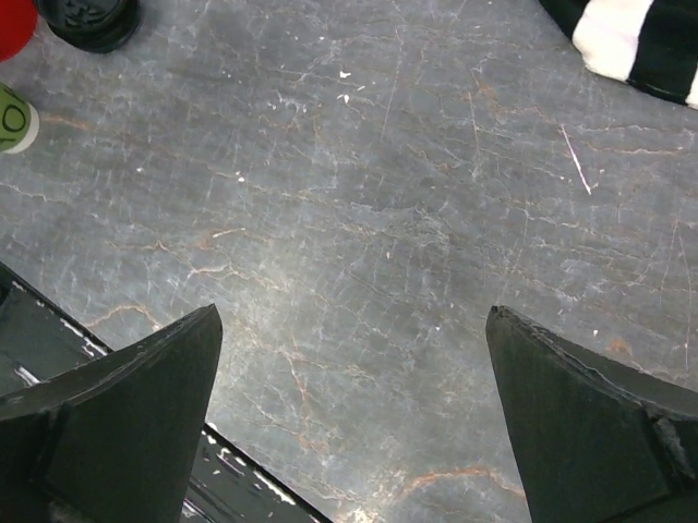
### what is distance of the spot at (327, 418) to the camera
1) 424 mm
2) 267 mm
1

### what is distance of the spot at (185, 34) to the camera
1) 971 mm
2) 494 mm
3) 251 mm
2

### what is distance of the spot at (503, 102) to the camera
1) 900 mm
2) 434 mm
2

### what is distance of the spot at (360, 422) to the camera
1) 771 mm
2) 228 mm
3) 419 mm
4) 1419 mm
3

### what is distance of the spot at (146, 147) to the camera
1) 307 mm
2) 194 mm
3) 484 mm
3

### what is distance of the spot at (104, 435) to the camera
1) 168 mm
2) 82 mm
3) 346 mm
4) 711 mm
2

